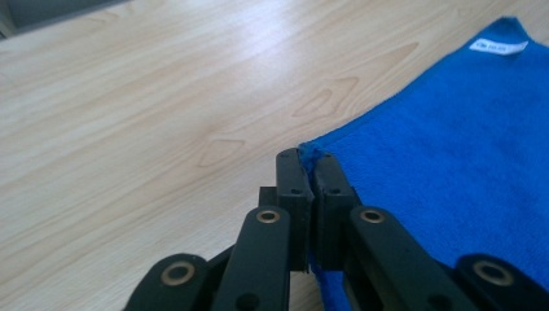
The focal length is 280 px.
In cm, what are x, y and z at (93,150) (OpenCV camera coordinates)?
(-10.9, -0.3, 16.8)

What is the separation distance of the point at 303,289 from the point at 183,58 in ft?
0.591

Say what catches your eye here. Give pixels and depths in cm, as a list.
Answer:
- cloth (395, 154): 17.5 cm
- label (499, 46): 22.9 cm

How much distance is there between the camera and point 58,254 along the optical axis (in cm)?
13.7

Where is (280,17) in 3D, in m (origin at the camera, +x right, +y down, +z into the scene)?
(0.005, -0.120, 0.244)

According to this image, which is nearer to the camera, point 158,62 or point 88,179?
point 88,179

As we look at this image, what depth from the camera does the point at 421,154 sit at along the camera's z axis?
17.6 centimetres

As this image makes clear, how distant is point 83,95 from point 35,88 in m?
0.035

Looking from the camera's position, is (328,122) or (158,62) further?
(158,62)

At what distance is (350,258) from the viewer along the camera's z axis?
0.076 m

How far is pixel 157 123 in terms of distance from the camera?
0.592ft

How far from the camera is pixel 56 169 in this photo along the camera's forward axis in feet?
0.529

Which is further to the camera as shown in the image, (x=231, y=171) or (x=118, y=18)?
(x=118, y=18)

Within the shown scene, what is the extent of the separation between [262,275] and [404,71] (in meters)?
0.208

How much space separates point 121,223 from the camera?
14.6cm

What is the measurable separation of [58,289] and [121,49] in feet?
0.556

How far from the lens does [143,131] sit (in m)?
0.177

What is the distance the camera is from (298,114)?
188mm
